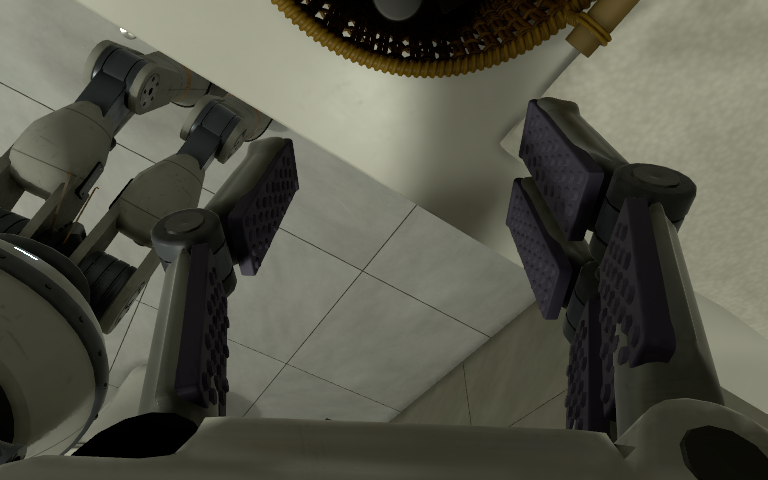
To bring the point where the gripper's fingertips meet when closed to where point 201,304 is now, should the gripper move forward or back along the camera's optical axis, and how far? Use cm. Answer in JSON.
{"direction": "back", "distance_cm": 5.3}

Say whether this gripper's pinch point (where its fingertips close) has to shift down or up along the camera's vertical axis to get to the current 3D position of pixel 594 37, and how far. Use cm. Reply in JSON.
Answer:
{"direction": "up", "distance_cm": 6.7}

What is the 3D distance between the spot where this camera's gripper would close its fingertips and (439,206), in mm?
218

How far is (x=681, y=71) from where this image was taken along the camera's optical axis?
0.259 meters

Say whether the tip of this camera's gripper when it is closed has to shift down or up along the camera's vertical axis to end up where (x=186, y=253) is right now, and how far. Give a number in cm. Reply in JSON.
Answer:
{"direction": "down", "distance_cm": 1.9}

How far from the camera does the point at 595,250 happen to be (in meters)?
0.093

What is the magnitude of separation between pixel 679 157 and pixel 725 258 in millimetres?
108

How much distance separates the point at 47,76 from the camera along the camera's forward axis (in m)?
1.136

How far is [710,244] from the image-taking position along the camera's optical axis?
32.9 cm

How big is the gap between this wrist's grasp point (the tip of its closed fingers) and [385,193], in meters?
1.175

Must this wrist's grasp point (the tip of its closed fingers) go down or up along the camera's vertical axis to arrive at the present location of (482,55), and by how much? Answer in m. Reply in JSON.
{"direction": "up", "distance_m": 0.076}

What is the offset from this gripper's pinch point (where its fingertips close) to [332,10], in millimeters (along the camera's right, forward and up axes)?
(-35, 106, 110)

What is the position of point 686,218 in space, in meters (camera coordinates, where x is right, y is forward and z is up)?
(0.225, 0.317, 0.016)

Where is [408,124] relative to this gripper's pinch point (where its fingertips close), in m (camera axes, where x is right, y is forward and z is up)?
(0.011, 0.176, 0.066)

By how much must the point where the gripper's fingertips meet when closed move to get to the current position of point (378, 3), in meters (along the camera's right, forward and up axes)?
(-0.009, 0.066, 0.092)

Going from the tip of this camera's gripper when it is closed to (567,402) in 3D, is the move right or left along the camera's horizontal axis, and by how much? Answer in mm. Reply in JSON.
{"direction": "right", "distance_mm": 33}

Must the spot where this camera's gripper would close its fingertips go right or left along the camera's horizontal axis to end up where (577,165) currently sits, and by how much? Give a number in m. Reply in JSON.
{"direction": "right", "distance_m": 0.036}

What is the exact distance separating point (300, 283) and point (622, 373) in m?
1.511

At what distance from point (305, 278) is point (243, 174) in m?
1.424

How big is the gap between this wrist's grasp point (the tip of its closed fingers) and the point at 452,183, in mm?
209
